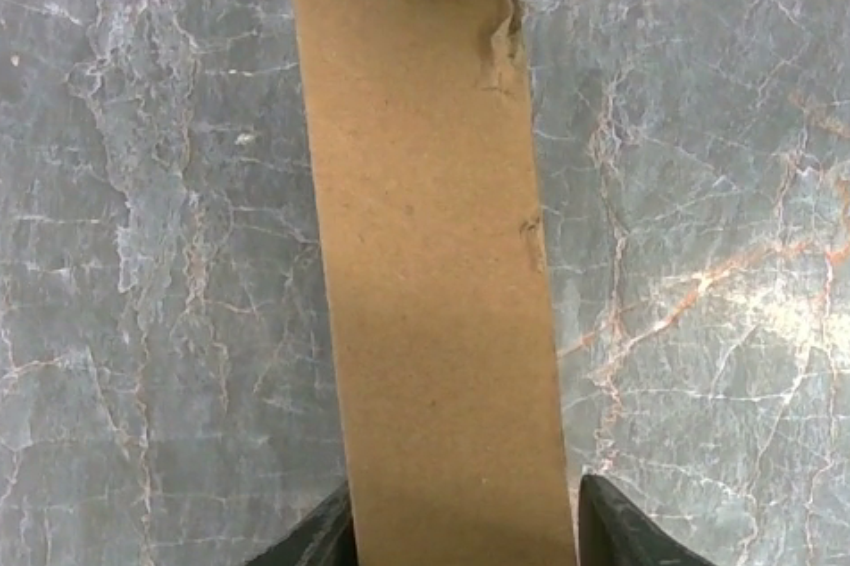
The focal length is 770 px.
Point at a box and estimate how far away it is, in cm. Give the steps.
Location: (431, 324)
Opposite edges: (341, 406), (557, 381)
Size in the image = sqrt((557 - 341)**2 + (406 - 381)**2) = 217 px
Real size ~ 2.9 cm
Depth = focal length * real size / size in the image = 770 * 2.9 / 217 = 10.3 cm
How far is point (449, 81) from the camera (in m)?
0.10
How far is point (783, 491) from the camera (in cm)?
23.8
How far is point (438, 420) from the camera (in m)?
0.10
